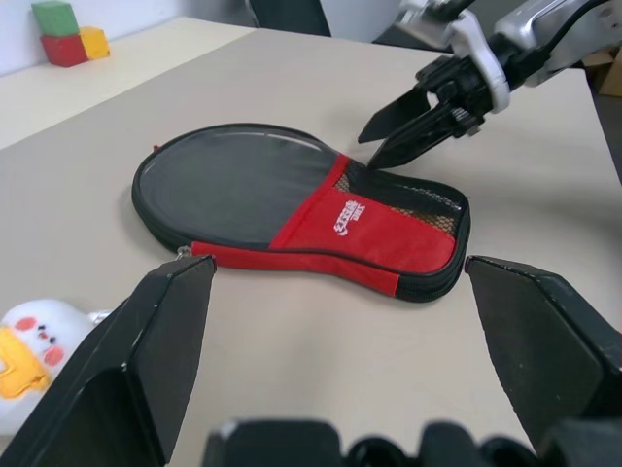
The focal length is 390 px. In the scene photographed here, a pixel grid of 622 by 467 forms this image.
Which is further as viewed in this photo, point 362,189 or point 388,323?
point 362,189

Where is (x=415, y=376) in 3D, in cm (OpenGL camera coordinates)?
(5.5, -7.5, -20.3)

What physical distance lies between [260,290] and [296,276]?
2.6 centimetres

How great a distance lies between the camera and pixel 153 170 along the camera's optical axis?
13.14 inches

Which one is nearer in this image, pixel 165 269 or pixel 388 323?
pixel 165 269

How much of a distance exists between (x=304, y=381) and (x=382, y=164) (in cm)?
19.2

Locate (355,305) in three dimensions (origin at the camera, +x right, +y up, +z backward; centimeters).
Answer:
(2.7, -4.4, -24.0)

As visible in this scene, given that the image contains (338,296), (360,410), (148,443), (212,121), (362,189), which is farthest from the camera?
(212,121)

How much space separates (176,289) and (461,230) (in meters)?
0.259

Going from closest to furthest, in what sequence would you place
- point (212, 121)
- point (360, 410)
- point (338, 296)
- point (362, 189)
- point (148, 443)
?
point (148, 443)
point (360, 410)
point (338, 296)
point (362, 189)
point (212, 121)

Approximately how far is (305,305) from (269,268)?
0.038 meters

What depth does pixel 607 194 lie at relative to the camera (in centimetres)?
35.2

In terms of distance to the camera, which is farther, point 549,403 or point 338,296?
point 338,296

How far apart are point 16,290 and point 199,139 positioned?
0.206 m

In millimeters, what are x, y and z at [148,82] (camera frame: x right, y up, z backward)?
(-217, 204, -508)

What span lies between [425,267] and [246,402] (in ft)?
0.464

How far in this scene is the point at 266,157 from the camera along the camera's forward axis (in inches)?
14.33

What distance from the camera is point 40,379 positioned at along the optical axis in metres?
0.182

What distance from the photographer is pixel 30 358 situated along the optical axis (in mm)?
181

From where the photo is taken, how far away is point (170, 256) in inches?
10.52

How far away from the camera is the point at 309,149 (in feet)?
1.239

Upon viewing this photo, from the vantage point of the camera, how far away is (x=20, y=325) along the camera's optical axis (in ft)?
0.618

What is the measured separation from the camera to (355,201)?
0.315 metres
